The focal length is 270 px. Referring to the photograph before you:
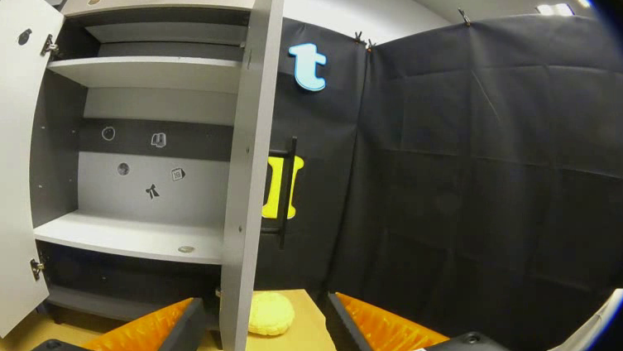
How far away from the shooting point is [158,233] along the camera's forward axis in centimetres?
59.2

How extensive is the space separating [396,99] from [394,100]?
0.58 inches

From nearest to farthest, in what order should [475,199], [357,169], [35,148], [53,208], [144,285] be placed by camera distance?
[35,148] → [53,208] → [144,285] → [475,199] → [357,169]

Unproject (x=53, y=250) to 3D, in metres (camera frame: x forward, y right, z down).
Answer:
(0.416, -0.655, 0.225)

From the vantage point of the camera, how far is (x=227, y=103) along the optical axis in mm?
778

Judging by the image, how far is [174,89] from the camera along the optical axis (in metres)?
0.71

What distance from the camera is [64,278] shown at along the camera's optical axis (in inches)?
17.81

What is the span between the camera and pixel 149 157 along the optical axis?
0.70m

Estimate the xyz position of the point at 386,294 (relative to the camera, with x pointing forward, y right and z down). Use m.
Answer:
(1.025, 0.352, 0.573)

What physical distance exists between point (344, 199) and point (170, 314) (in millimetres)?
1246

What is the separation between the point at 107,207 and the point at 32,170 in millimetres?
342

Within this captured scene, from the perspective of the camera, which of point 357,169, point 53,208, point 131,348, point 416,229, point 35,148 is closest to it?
point 131,348

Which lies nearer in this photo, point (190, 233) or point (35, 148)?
point (35, 148)

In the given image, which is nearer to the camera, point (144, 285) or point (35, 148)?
point (35, 148)

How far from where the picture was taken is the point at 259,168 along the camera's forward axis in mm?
257

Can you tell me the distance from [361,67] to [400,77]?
0.925ft

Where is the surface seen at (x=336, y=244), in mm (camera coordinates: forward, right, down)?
(1326, 137, 399)

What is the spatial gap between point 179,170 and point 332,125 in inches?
30.70

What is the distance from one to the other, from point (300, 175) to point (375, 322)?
1.12 metres

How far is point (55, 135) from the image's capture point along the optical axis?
1.423 feet

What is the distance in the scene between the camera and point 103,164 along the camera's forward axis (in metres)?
0.64

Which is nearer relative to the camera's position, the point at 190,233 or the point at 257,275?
the point at 190,233

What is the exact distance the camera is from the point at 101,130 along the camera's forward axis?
0.62m
